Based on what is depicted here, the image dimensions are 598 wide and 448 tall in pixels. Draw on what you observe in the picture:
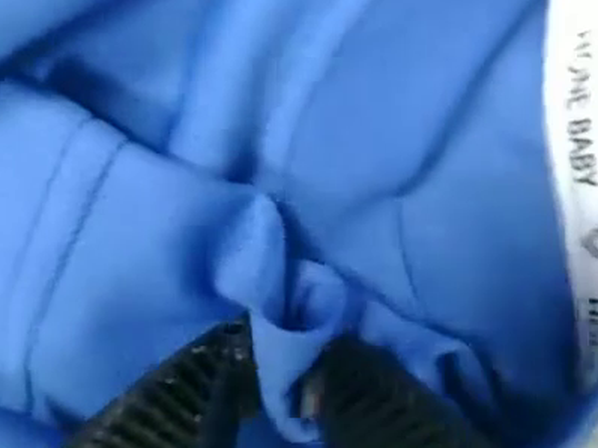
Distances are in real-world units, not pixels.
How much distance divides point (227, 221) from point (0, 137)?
0.134 feet

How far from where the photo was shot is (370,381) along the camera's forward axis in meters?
0.11

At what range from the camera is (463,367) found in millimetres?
124

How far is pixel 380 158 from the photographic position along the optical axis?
0.12m

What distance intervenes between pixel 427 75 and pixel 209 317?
0.191 feet

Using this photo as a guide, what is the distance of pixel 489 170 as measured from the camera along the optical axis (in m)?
0.12

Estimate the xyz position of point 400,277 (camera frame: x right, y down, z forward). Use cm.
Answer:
(1.8, 1.0, 12.4)

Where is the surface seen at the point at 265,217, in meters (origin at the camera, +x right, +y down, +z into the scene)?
(-0.006, -0.001, 0.118)

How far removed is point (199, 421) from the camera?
102mm

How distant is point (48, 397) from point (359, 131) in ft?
0.25

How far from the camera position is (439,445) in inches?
3.77

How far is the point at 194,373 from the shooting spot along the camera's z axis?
11.2 cm

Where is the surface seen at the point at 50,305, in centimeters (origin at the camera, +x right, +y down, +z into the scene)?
(-4.5, 1.5, 12.4)

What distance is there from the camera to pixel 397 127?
11.5cm

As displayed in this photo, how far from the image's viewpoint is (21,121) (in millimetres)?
118
